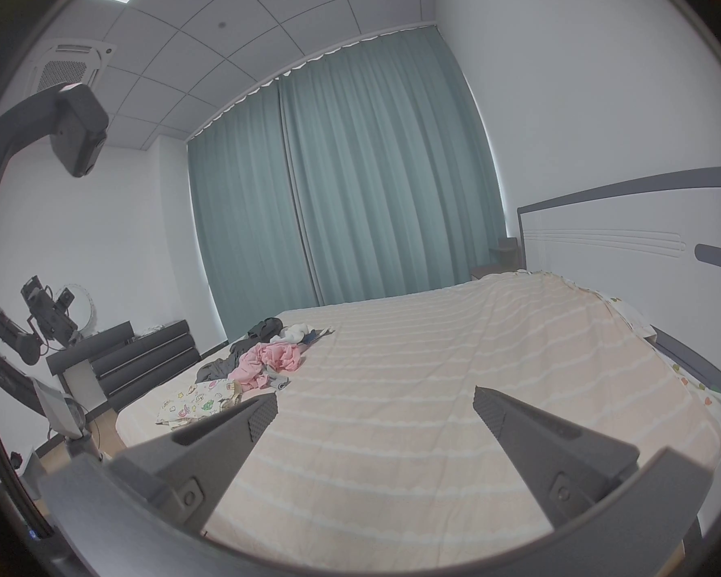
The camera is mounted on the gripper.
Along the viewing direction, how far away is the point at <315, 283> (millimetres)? About 1995 millimetres.
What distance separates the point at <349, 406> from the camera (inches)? Its depth is about 19.7 inches.
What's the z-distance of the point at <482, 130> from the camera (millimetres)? Roughly 1313 millimetres.
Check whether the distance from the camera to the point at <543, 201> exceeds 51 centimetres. yes
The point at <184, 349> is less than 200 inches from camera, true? yes
